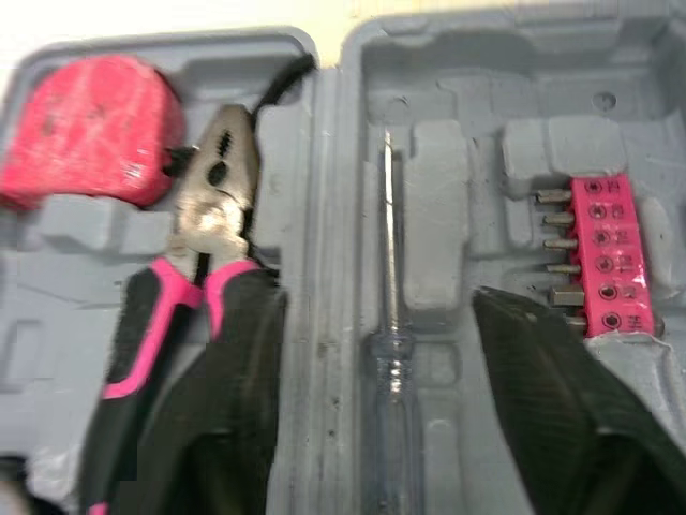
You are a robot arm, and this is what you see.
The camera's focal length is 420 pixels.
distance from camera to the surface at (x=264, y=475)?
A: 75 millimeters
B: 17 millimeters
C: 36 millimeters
A: 75 millimeters

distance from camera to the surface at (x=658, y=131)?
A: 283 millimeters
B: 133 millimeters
B: 133 millimeters

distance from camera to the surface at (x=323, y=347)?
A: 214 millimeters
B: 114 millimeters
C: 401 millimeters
B: 114 millimeters

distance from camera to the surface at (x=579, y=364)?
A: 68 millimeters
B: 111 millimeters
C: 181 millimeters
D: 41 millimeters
A: 68 millimeters

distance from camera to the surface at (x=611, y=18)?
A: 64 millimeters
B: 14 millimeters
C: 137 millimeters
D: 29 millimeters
C: 137 millimeters

